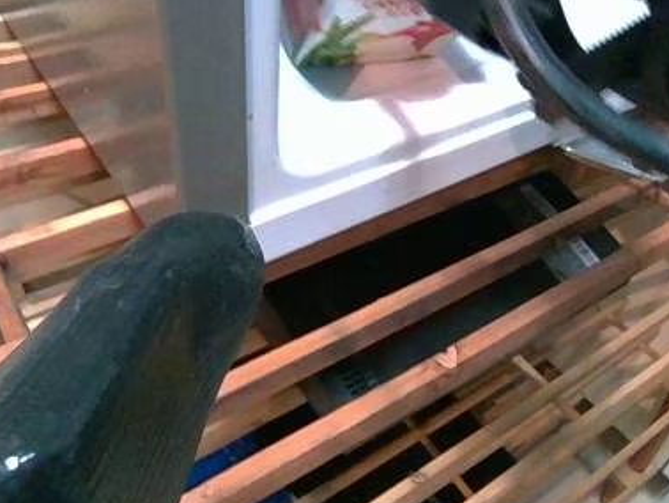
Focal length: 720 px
Along the camera's viewing axis, the surface at column 218, row 13 is 17 centimeters out.
In this image, the depth of the surface at column 531, row 330 is roughly 26 centimeters.
Looking through the camera, the surface at column 66, row 144 is about 30 centimeters away.
A straight line from the surface at column 66, row 144 to the surface at column 531, row 330 would be 20 centimeters long.
Depth comparison of the surface at column 351, row 149 and the surface at column 50, row 92: the farther is the surface at column 50, row 92.
The camera is separated from the surface at column 590, row 252 by 30 centimeters.
The distance from the camera to the surface at column 457, row 137 is 27 centimeters.
